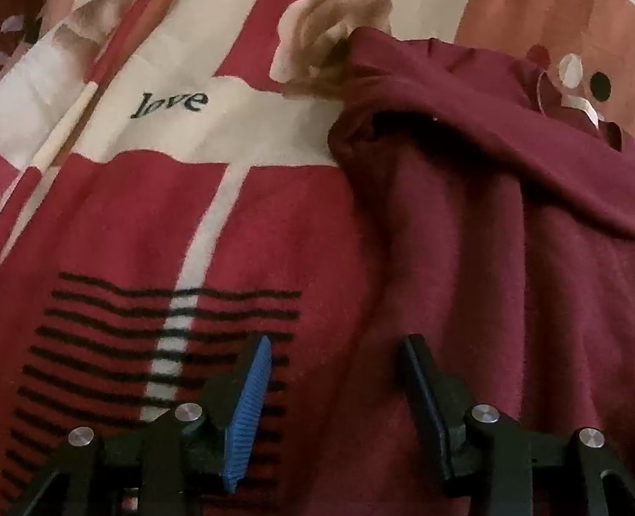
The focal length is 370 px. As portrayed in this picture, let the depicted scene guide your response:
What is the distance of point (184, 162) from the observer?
185 mm

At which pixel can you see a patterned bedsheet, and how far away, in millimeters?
[195, 44], 231 millimeters

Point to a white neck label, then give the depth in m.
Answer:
(576, 100), 0.272 m

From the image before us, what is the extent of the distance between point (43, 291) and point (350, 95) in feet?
0.595

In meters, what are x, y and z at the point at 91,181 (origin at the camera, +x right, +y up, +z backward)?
(-0.124, 0.041, -0.174)

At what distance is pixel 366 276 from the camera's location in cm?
15.2

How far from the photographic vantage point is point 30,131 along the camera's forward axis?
0.181 meters

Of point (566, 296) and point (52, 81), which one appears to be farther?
point (52, 81)

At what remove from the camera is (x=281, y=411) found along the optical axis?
4.80 inches

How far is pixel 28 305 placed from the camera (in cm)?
12.8

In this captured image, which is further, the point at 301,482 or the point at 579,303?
the point at 579,303

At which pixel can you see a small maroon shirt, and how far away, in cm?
(549, 284), 14.5 cm

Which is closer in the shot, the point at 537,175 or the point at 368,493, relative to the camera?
the point at 368,493

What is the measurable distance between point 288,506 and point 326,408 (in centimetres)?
3.8

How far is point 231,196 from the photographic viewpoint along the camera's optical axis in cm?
17.5

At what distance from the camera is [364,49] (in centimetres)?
23.0

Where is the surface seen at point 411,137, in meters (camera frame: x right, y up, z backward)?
(0.048, 0.062, -0.179)

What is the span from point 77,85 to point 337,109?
0.617 feet

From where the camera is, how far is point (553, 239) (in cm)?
15.8

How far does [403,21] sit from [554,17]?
0.533 ft
